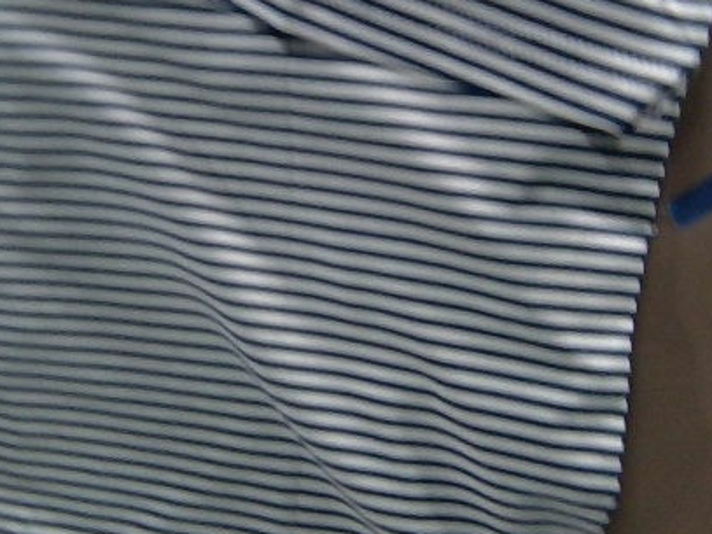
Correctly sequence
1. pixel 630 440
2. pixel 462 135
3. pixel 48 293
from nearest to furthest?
pixel 462 135, pixel 630 440, pixel 48 293

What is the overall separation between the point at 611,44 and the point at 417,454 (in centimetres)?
15.6

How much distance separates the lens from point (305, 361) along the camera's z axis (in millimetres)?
294

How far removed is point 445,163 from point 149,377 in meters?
0.143

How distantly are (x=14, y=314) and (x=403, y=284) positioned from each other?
156 millimetres

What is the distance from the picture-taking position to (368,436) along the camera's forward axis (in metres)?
0.296

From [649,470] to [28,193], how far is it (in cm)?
24.8

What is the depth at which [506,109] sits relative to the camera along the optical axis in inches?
10.42

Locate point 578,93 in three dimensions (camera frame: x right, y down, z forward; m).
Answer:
(0.071, -0.056, 0.259)

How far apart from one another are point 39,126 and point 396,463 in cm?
18.1

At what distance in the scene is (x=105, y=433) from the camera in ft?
1.072

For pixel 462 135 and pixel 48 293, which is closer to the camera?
pixel 462 135

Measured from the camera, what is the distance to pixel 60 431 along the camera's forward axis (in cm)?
33.0

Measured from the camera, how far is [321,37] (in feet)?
0.882

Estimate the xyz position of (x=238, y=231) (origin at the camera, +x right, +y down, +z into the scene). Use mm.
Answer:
(-42, -13, 291)

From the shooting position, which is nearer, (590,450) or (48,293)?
(590,450)

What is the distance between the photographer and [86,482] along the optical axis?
33.3 centimetres

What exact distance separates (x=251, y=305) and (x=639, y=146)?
5.66 inches

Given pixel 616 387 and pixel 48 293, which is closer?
pixel 616 387

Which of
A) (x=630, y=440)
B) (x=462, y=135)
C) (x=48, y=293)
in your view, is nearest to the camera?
(x=462, y=135)

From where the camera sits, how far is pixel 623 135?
26.3 centimetres

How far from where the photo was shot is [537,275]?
27.9cm

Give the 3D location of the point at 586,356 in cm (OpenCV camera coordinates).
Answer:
(7.8, 3.0, 28.0)
